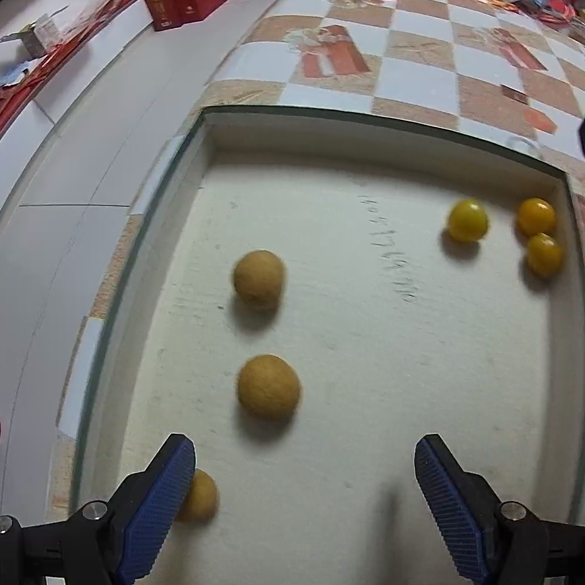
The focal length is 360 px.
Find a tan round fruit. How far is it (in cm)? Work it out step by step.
Pixel: (267, 381)
Opposite edges: (238, 377), (300, 397)
Size in pixels = √((300 - 238)² + (397 - 377)²) = 65 px
True size ≈ 2.5 cm
Depth = focal length × true size / size in pixels = 360 × 2.5 / 65 = 13.8 cm
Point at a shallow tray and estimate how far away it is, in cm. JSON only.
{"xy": [321, 584], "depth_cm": 13.0}
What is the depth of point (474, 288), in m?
0.158
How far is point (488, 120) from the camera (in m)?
0.192
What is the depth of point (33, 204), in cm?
93.0
